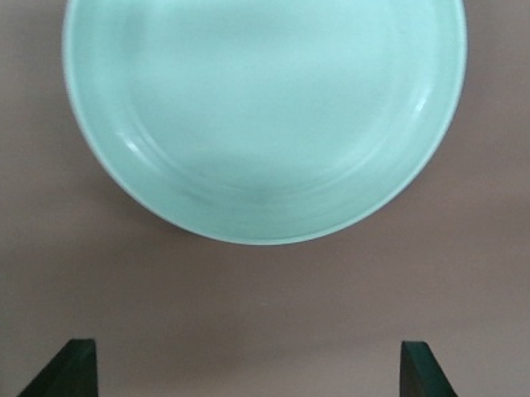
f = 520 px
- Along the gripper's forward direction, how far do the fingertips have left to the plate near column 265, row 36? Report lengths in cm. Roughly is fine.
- approx. 12 centimeters
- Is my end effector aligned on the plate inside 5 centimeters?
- no
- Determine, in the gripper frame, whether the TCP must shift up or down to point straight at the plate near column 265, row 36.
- up
